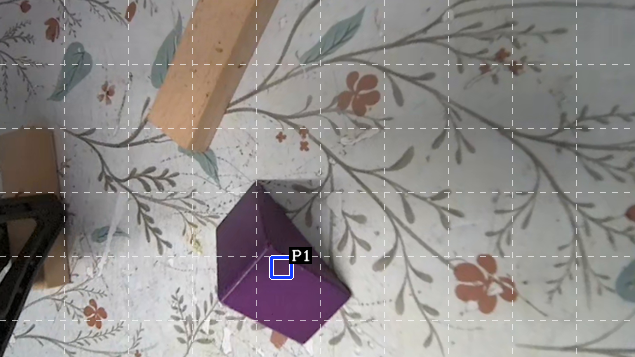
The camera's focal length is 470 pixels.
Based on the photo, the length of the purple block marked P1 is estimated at 2.2 in.
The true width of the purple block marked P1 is 1.4 in.
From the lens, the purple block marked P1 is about 6.5 in away.
